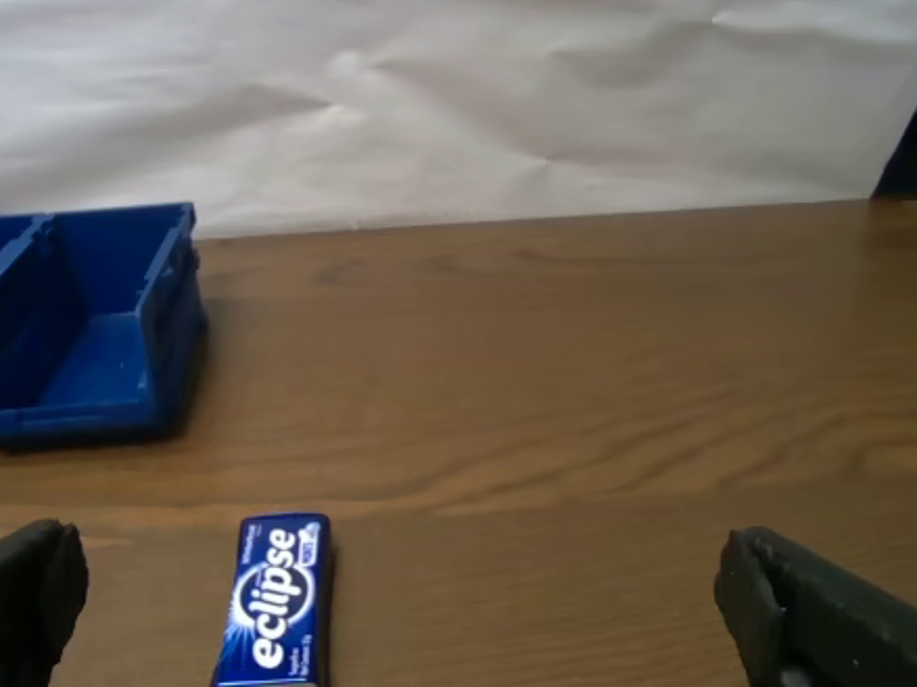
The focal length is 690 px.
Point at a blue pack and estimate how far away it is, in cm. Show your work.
Position in the image: (274, 648)
Edge pixels: (231, 597), (329, 604)
Apparent span = sqrt((329 - 231)^2 + (604 - 597)^2) = 98 px
True span: about 3.8 cm
Depth = focal length * true span / apparent span = 690 * 3.8 / 98 = 26.8 cm
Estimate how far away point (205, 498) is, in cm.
33.9
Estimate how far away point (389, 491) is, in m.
0.339
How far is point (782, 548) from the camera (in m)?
0.087
